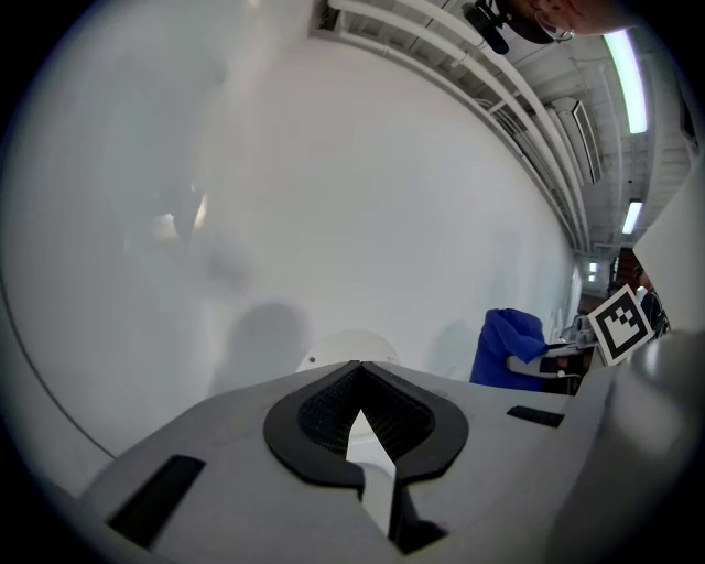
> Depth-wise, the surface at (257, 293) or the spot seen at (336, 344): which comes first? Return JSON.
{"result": "spot seen at (336, 344)"}
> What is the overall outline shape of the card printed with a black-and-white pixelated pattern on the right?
The card looks roughly square and is tilted at an angle.
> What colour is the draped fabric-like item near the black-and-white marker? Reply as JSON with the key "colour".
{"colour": "blue"}
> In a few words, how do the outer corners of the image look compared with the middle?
Dark, almost black
